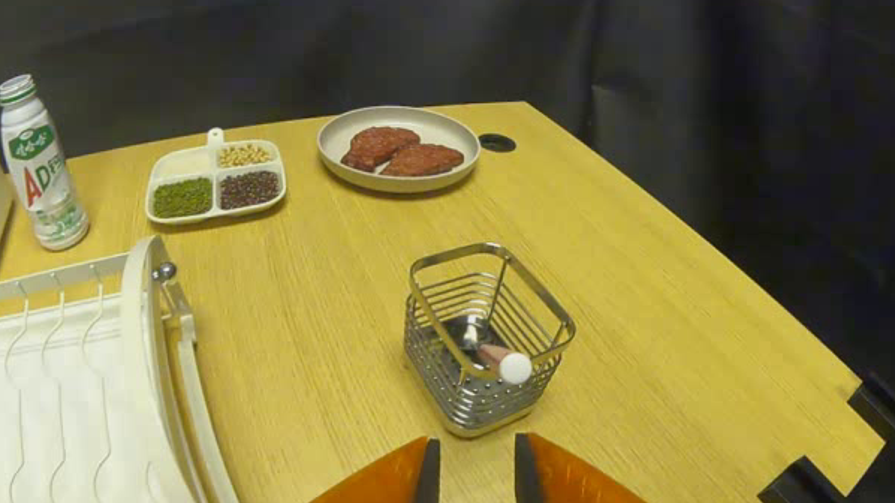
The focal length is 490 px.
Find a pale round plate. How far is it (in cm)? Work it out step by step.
Pixel: (434, 126)
Endpoints: (319, 149), (481, 149)
Apparent span = 481 - 319 = 162 px
True span: about 19.7 cm
Distance from the camera = focal length * true span / apparent span = 490 * 19.7 / 162 = 59.6 cm
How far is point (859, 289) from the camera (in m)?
0.697
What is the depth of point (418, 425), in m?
0.297
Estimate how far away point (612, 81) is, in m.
0.973
